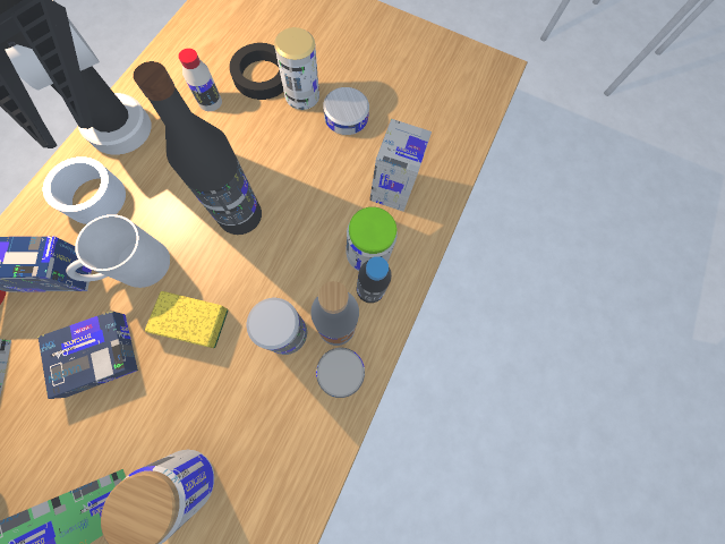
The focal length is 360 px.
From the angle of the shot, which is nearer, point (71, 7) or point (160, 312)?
point (160, 312)

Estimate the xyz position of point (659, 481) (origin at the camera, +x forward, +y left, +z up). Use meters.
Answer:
(1.130, -0.943, -0.663)

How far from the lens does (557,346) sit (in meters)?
1.234

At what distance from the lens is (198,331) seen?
529 millimetres

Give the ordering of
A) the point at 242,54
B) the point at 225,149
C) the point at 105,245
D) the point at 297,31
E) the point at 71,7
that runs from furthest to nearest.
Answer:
the point at 71,7, the point at 242,54, the point at 297,31, the point at 105,245, the point at 225,149

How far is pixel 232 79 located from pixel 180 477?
2.205ft

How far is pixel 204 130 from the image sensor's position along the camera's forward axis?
15.99 inches

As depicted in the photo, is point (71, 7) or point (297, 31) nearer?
point (297, 31)

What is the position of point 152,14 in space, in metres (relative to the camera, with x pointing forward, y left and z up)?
(1.547, 0.913, 1.119)

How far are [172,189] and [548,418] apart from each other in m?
1.253

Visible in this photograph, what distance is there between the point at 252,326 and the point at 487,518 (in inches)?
41.60

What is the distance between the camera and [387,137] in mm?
528

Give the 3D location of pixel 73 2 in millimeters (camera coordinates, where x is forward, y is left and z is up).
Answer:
(1542, 1252, 1164)

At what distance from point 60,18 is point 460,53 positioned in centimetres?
69.1

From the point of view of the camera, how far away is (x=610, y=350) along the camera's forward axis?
123.9 centimetres

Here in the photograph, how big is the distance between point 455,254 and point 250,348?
36.65 inches

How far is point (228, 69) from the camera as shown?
27.74 inches

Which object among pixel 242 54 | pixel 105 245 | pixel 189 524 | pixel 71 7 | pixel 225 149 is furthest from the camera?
pixel 71 7

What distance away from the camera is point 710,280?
52.53 inches

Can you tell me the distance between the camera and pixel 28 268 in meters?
0.490

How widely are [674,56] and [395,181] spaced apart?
1954 mm

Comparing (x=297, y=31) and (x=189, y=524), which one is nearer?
(x=189, y=524)

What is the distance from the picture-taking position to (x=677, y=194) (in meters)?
1.432
